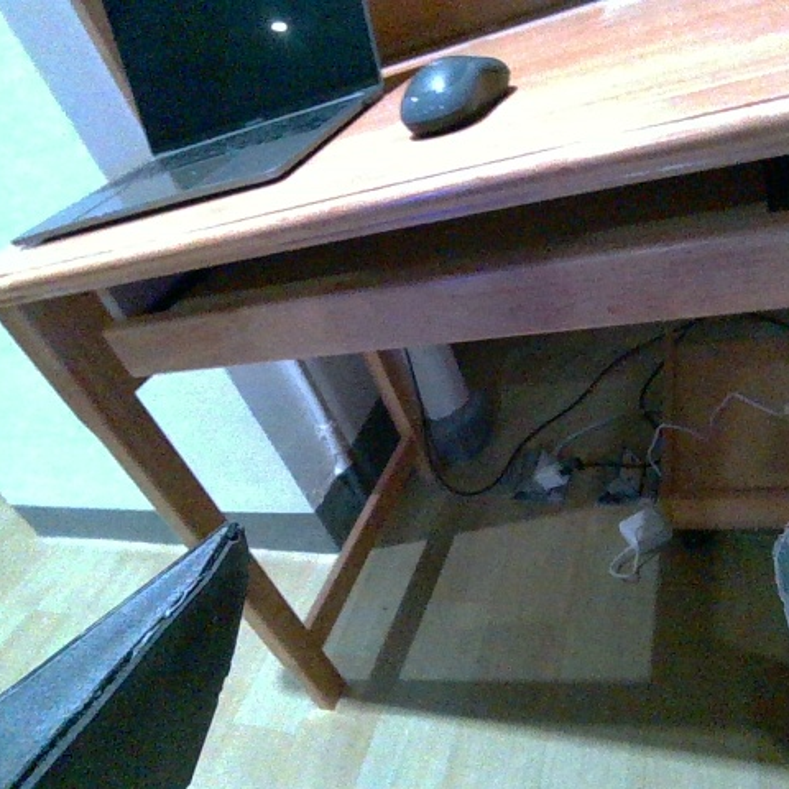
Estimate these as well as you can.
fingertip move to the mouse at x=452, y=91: 1 centimetre to the left / 3 centimetres up / 37 centimetres forward.
